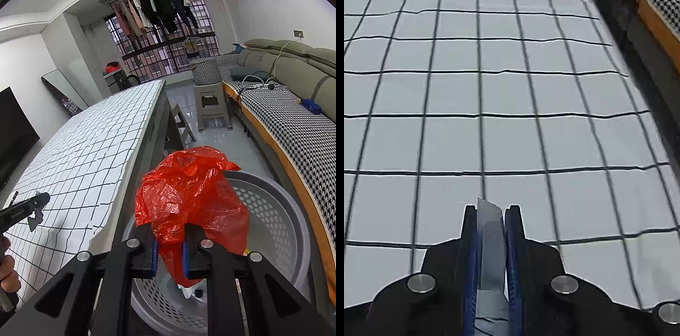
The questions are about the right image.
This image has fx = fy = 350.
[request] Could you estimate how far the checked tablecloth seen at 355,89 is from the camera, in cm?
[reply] 24.1 cm, roughly.
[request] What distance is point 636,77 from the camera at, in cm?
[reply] Its depth is about 147.0 cm.
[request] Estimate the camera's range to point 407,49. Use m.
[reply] The camera is 0.275 m from point 407,49.
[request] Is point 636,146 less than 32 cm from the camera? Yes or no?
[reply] Yes.
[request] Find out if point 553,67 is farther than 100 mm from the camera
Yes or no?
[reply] Yes.
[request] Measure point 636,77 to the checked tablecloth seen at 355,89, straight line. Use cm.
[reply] My estimate is 144.7 cm.
